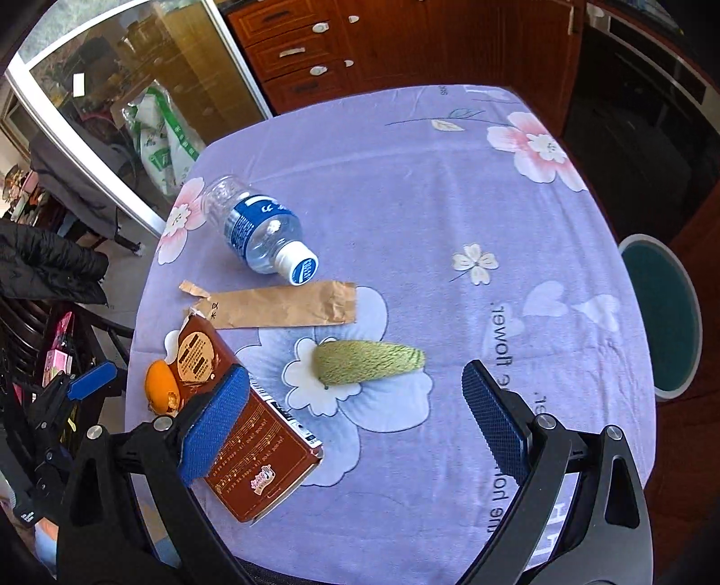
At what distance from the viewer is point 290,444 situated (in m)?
0.175

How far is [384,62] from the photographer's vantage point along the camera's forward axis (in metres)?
0.960

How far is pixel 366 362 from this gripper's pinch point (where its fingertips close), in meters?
0.065

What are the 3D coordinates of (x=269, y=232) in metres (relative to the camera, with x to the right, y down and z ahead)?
(-0.071, -0.047, 0.218)

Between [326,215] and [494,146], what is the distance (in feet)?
0.735

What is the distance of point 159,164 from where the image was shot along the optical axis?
857 millimetres

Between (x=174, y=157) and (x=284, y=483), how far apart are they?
111.1 centimetres

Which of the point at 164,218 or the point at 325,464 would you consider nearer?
the point at 325,464

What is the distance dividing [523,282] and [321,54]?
51.71 inches

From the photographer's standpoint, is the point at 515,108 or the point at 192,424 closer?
the point at 192,424

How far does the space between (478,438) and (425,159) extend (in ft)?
0.935

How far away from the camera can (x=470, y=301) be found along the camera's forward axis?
0.212 metres

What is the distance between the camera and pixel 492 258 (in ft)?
0.731

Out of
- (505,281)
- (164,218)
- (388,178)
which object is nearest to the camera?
(505,281)

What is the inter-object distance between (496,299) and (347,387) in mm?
139

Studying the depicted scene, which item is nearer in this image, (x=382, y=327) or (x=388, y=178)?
(x=382, y=327)

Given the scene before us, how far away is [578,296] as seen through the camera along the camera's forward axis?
0.188 m

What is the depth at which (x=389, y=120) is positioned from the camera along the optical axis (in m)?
0.335

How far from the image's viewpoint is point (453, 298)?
0.217 meters

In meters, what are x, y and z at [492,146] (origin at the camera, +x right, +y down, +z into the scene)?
(0.168, -0.177, 0.278)

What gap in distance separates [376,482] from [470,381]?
0.424 ft

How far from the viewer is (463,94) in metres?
0.337

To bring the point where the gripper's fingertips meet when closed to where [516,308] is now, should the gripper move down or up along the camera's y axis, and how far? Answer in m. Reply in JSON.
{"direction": "up", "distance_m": 0.021}

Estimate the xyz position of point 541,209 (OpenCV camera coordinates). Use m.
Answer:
(0.190, -0.083, 0.231)

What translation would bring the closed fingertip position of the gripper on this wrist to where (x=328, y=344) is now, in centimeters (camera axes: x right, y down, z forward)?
(-2.2, 0.6, 8.3)

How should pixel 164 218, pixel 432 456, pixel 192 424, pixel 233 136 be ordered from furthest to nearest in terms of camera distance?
1. pixel 164 218
2. pixel 233 136
3. pixel 432 456
4. pixel 192 424

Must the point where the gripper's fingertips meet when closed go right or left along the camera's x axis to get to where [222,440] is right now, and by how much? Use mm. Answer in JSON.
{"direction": "left", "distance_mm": 50}
